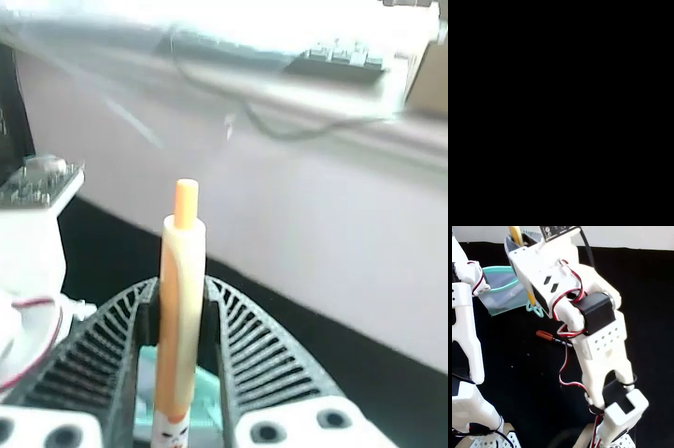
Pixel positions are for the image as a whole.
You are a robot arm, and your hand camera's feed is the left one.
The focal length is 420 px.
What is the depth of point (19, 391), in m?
0.082
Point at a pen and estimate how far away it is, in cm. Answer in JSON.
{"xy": [181, 262], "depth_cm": 11.7}
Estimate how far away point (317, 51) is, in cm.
37.0
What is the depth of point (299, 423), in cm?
7.5
